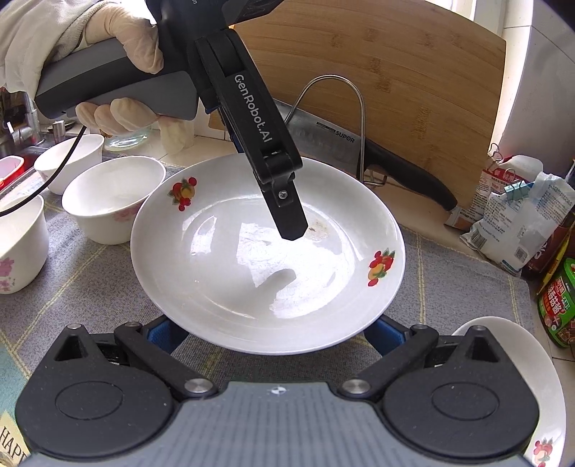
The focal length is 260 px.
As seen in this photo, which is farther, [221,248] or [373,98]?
[373,98]

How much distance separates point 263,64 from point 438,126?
0.220 meters

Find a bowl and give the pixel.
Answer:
(18, 248)

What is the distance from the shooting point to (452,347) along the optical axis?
0.247 ft

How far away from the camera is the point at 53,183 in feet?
0.773

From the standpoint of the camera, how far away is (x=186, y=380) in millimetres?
58

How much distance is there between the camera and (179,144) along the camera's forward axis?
0.159 m

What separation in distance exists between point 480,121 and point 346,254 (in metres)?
0.250

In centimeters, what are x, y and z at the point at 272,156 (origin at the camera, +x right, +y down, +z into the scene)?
(-0.2, -3.7, 10.5)

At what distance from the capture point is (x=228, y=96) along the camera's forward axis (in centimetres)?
10.0

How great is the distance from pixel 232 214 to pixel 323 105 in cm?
18.0

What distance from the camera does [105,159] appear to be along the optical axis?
34.3 cm

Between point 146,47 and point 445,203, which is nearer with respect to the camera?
point 146,47

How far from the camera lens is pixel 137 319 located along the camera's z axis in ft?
0.571

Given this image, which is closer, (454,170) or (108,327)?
(108,327)

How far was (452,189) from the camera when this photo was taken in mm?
263

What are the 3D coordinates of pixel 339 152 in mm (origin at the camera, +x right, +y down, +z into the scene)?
(69, -105, 282)

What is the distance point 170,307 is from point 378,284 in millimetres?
107

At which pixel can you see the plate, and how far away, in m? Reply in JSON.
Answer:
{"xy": [268, 259], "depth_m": 0.170}
